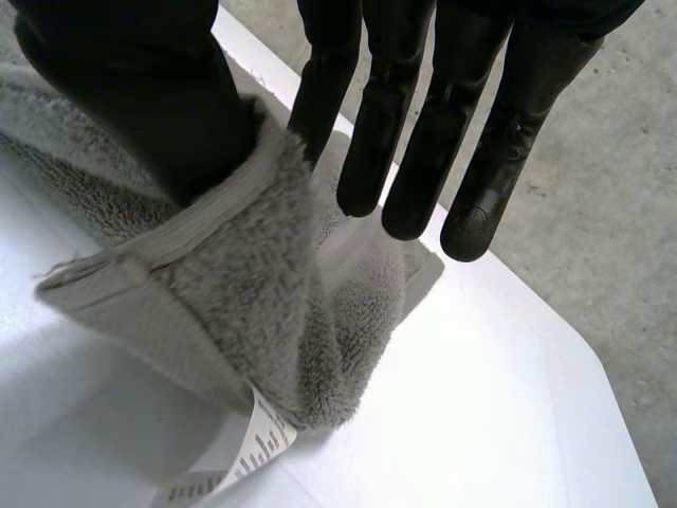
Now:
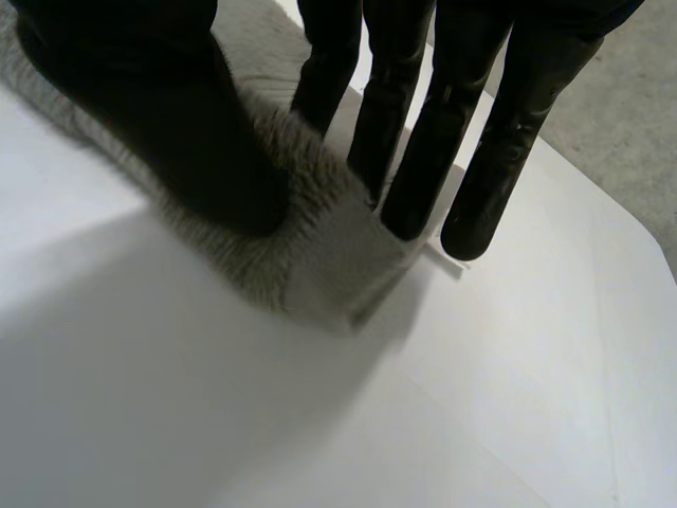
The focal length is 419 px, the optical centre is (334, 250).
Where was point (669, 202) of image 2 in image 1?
[606, 321]
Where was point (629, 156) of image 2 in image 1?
[572, 278]
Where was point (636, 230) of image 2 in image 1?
[581, 349]
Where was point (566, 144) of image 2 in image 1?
[518, 263]
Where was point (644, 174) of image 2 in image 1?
[584, 295]
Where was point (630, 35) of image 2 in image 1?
[568, 180]
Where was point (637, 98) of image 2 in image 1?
[576, 231]
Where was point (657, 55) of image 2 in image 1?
[590, 198]
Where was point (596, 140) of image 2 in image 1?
[543, 262]
